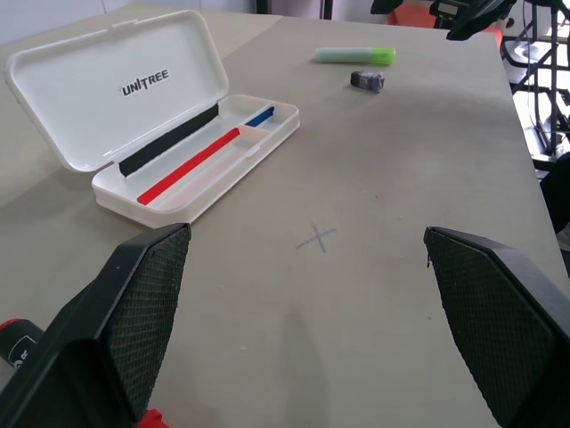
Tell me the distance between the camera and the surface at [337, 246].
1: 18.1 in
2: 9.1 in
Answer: 2
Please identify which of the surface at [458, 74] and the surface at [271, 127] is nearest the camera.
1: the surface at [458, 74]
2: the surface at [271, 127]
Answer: 2
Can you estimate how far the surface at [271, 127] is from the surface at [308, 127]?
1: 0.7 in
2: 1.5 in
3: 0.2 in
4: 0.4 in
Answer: 2
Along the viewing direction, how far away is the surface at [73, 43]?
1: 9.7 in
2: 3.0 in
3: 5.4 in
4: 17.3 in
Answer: 1
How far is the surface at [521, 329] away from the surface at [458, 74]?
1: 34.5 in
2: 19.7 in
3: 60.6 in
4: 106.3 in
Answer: 2
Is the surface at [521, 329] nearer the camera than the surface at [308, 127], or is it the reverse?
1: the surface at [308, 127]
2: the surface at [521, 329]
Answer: 2
